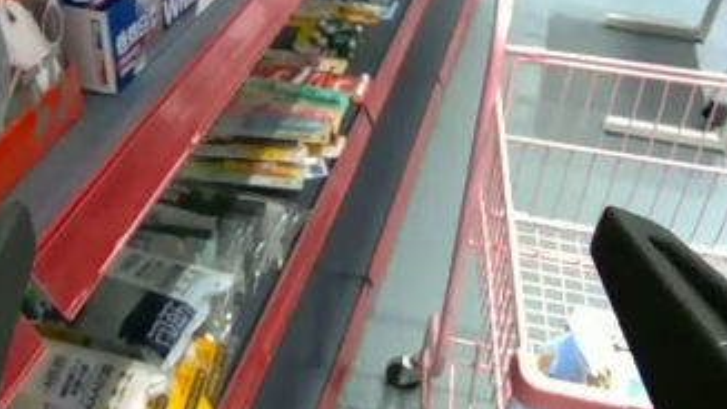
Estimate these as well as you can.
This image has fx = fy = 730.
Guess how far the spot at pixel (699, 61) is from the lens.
2.46 metres.
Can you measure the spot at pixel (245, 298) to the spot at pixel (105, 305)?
0.19 metres.
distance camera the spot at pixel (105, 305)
0.72 metres.
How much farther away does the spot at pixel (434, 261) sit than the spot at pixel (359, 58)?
0.33 metres.
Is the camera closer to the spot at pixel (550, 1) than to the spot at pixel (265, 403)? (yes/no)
No.
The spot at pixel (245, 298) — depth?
0.87 metres.
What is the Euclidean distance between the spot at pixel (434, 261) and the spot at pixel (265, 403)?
0.62 metres.
